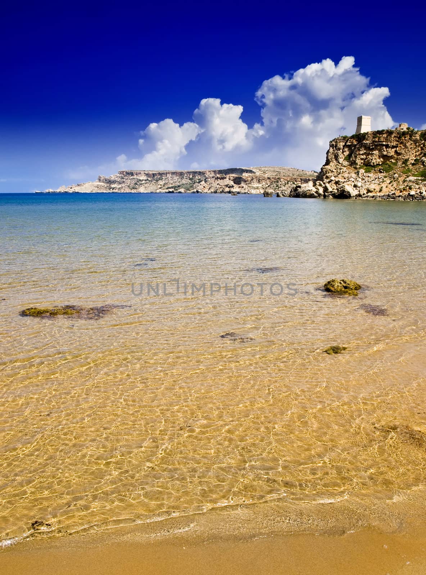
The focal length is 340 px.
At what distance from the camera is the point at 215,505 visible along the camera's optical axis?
11.1ft

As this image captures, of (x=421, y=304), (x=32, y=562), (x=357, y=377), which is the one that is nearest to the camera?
(x=32, y=562)

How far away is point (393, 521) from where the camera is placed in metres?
3.15

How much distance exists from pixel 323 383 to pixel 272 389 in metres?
0.88

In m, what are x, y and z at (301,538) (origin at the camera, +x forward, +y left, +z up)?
(3.01, -0.78, -2.21)

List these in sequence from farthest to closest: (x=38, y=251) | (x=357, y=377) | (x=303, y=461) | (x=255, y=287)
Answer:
(x=38, y=251) → (x=255, y=287) → (x=357, y=377) → (x=303, y=461)

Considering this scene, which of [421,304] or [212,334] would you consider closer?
[212,334]

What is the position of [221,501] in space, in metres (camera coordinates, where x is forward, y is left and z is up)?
(3.44, -0.09, -2.14)

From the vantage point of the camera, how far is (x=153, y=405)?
16.6 ft

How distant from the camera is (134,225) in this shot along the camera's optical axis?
30.7 meters

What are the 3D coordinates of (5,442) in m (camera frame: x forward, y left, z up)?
(4.26, 2.58, -1.93)

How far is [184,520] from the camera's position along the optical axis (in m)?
3.22

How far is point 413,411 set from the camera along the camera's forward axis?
192 inches

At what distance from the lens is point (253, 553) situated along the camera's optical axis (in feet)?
9.44

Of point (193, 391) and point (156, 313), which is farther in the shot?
point (156, 313)

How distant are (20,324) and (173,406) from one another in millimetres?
5019

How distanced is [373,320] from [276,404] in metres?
4.61

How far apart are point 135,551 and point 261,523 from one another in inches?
44.8

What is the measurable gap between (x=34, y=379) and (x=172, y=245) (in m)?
13.8

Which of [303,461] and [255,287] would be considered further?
[255,287]

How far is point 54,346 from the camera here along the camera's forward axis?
22.8ft

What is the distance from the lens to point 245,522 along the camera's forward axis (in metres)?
3.19

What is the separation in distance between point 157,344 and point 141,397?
1910mm
